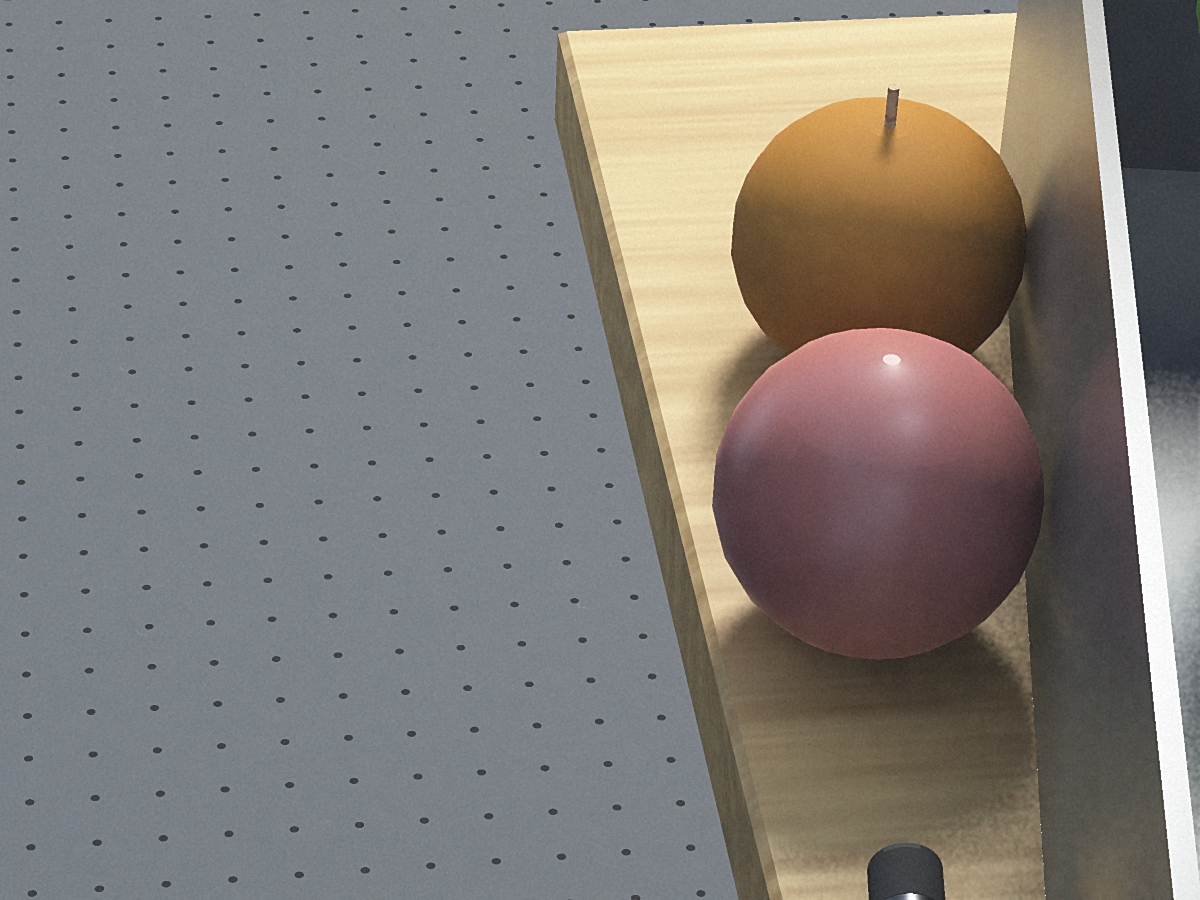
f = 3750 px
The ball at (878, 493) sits 0.7 m from the camera.
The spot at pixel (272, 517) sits 1.9 m from the camera.
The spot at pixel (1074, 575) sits 0.7 m from the camera.
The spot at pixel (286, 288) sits 2.1 m from the camera.
